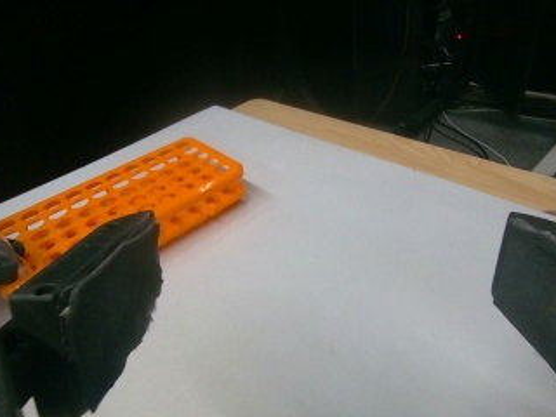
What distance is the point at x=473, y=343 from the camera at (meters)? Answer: 0.3 metres
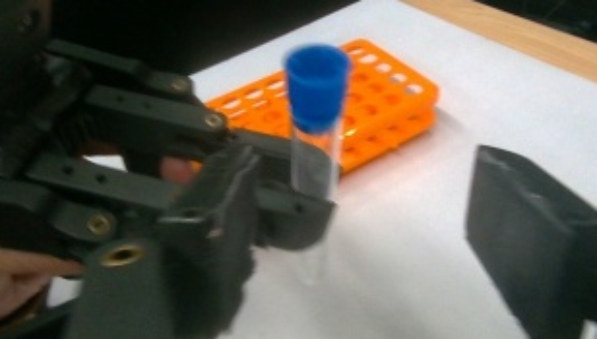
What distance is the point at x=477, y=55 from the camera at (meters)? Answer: 0.5 metres
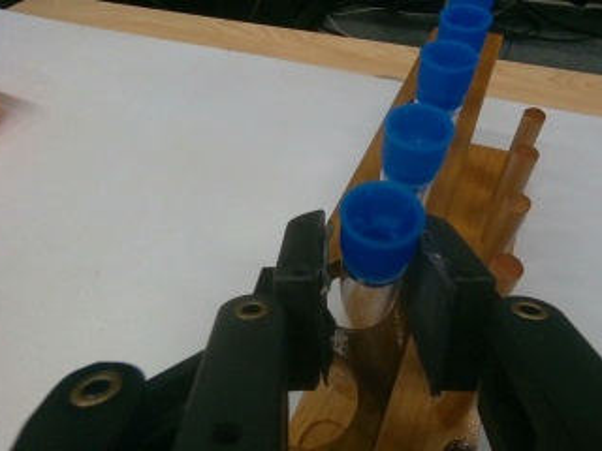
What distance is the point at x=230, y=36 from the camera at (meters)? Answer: 0.5 metres
